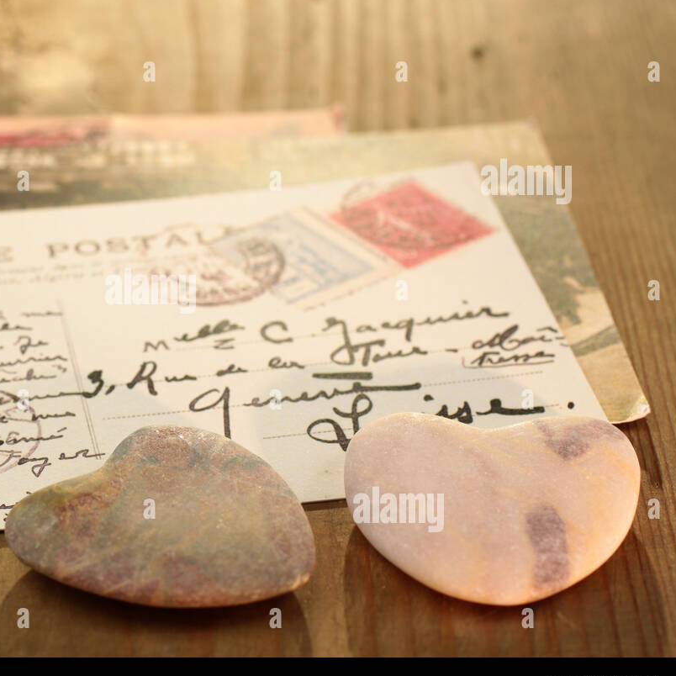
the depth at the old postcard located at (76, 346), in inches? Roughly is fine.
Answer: The estimated depth of the old postcard located at (76, 346) from the camera is 9 inches.
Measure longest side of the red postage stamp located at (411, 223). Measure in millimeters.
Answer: Physically, the red postage stamp located at (411, 223) is about 28 millimeters in length.
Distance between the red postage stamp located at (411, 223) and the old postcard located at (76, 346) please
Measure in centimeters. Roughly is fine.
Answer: Between the red postage stamp located at (411, 223) and the old postcard located at (76, 346), the distance is 7 centimeters.
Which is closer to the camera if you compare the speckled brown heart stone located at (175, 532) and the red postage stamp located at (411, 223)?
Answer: The speckled brown heart stone located at (175, 532) and the red postage stamp located at (411, 223) differ in depth, and the closer of them is the speckled brown heart stone.
